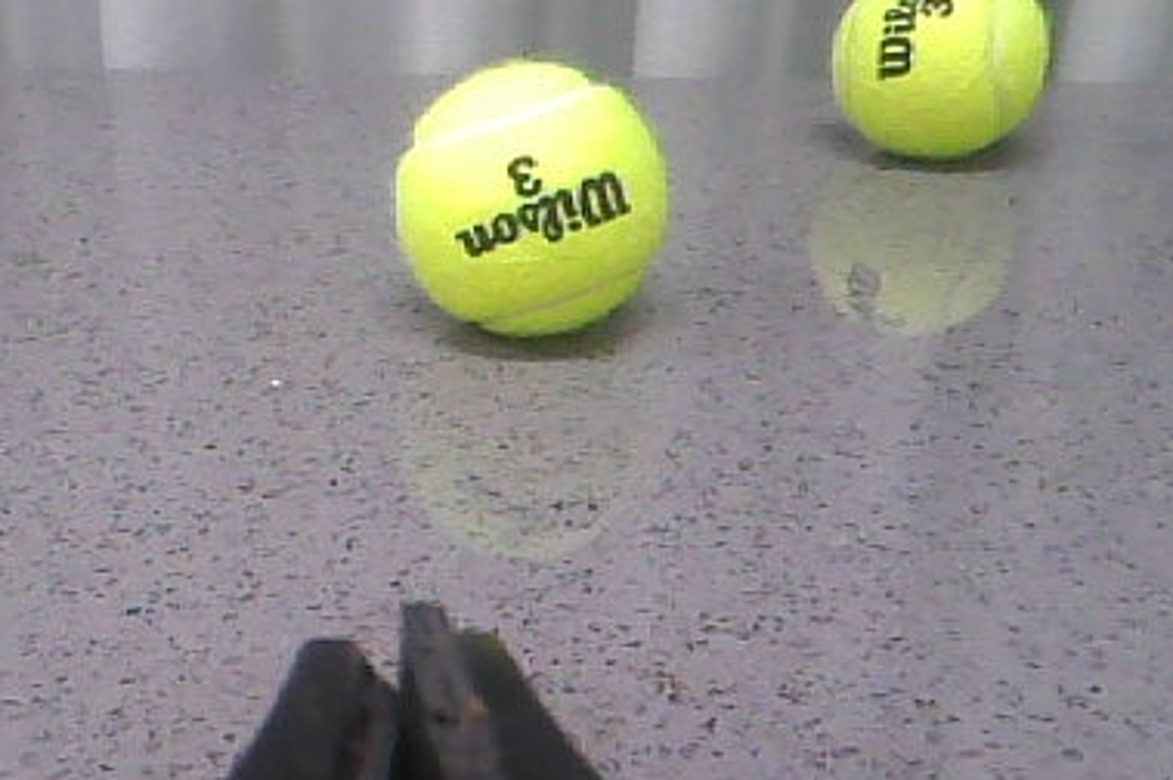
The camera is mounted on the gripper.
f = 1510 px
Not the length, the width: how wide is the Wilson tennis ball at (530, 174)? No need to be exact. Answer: 6 cm.
